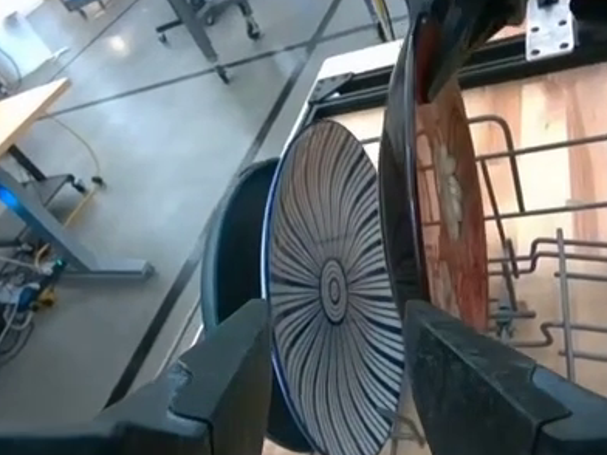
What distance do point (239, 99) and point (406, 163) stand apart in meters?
2.831

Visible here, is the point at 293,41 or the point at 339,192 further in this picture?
the point at 293,41

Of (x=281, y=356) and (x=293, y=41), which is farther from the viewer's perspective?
(x=293, y=41)

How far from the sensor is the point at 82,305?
2148mm

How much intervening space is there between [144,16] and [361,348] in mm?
5297

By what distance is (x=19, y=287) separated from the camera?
2.345 metres

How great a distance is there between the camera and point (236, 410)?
6.8cm

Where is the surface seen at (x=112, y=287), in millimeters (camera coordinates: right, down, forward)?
(-831, 259, 2153)

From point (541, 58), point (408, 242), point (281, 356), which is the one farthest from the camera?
point (541, 58)

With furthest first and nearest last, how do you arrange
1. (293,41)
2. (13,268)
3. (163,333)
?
1. (293,41)
2. (13,268)
3. (163,333)

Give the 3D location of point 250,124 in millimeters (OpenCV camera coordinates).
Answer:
(-284, -543, 2656)

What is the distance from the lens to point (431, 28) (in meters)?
0.278

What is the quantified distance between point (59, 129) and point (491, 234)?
383.3cm

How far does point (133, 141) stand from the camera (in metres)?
3.109

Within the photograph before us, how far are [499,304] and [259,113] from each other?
7.956 feet

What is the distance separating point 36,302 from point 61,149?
147.5 centimetres

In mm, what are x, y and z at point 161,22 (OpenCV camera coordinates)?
(-1296, -1872, 4554)

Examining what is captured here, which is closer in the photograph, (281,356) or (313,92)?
(281,356)

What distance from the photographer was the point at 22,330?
7.238 feet

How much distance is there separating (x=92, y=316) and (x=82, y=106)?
249.2 cm

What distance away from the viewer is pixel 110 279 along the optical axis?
2201mm

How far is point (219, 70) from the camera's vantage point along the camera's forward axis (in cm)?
321.6

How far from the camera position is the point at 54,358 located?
197.5 centimetres
